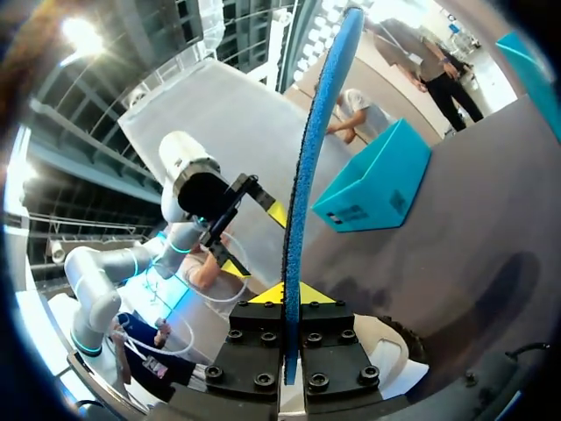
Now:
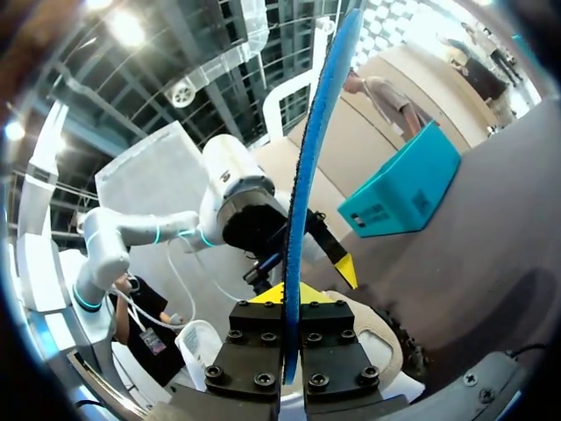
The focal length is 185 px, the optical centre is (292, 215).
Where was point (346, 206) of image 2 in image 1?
[322, 206]
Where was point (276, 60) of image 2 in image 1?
[231, 55]
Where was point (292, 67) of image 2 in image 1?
[247, 62]
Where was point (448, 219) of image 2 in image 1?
[425, 216]
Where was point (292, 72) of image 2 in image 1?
[247, 66]
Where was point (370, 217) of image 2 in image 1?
[348, 215]
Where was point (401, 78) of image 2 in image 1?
[361, 66]
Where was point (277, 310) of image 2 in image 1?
on the gripper
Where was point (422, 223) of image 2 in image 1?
[401, 220]
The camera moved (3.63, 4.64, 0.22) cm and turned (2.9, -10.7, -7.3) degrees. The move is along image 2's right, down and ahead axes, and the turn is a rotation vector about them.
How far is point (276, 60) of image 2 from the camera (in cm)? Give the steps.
Same point in image 1: (231, 55)
Lens distortion: too large to triangulate
Depth ~ 344.3 cm
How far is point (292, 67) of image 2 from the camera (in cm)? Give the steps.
Same point in image 1: (247, 62)
Lens distortion: too large to triangulate
Depth ~ 388.8 cm
